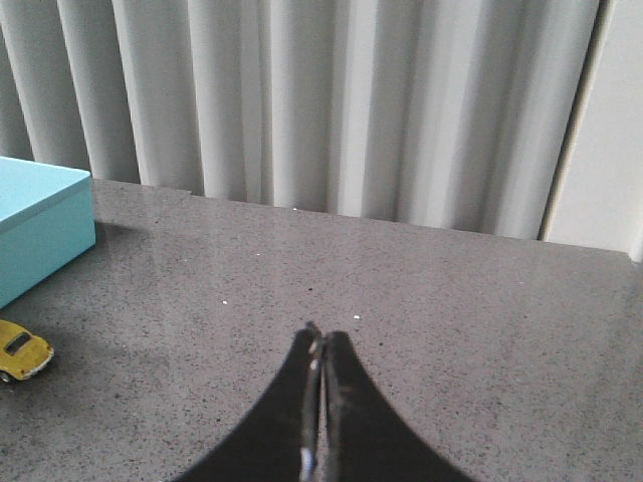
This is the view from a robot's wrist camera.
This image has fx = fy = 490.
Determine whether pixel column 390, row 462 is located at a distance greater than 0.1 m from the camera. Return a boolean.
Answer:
false
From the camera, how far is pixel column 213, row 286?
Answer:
0.605 m
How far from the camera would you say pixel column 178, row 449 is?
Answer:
0.405 m
